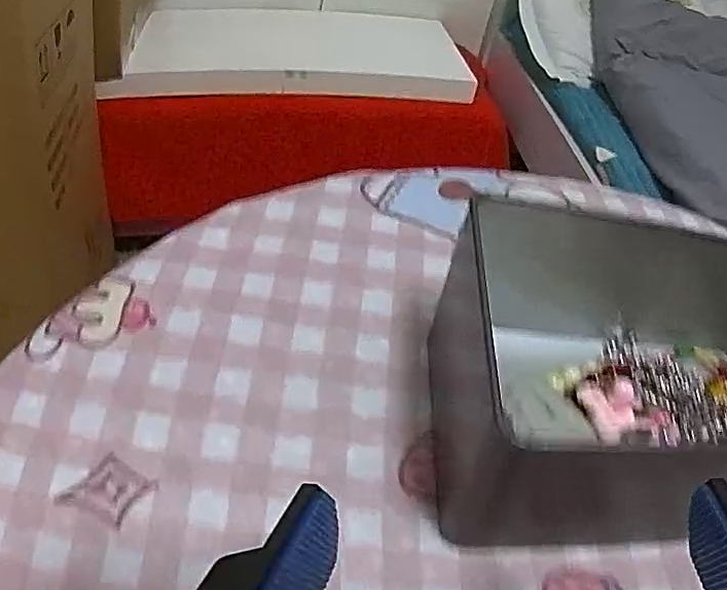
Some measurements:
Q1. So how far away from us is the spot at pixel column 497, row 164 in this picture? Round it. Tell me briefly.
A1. Maybe 117 cm.

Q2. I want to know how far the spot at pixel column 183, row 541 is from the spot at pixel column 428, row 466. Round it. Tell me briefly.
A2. About 8 cm.

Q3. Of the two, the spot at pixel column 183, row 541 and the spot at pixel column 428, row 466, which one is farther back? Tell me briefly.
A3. The spot at pixel column 428, row 466, it's more distant.

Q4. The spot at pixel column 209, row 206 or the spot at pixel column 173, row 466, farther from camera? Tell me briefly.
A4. It would be the spot at pixel column 209, row 206.

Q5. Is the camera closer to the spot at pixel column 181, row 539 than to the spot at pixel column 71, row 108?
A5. Yes.

